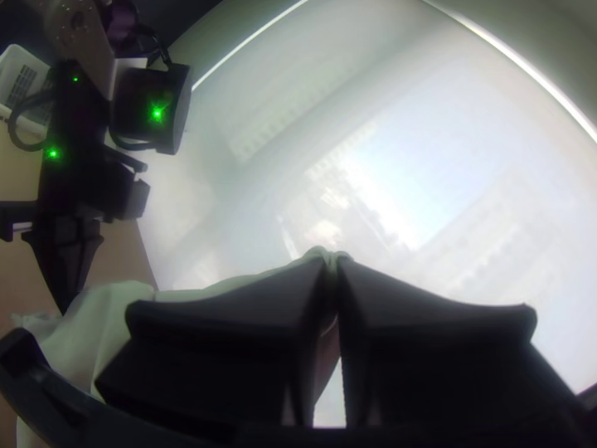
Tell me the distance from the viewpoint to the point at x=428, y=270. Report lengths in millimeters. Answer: I'd say 640 mm.
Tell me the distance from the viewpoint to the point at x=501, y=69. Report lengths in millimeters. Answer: I'd say 602 mm.
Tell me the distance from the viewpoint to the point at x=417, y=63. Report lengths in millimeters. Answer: I'd say 720 mm.
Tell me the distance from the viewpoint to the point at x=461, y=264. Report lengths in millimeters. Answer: I'd say 606 mm.
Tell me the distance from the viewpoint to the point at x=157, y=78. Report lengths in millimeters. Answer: I'd say 180 mm.
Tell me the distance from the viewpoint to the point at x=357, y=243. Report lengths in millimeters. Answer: I'd say 722 mm.
